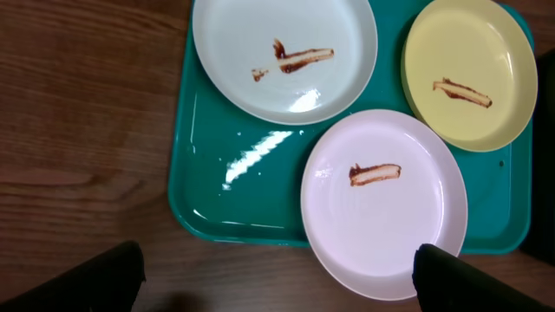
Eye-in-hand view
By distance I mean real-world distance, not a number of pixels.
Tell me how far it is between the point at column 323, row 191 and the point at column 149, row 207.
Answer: 16.6 cm
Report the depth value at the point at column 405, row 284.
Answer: 28.9 cm
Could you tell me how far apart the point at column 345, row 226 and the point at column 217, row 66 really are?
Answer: 20.5 cm
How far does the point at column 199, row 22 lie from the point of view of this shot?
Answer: 26.1 cm
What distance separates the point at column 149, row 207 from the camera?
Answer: 25.7 cm
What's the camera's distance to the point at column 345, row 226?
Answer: 29.3 cm
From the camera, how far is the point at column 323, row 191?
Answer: 28.7 cm
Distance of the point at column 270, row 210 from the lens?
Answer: 28.0 cm
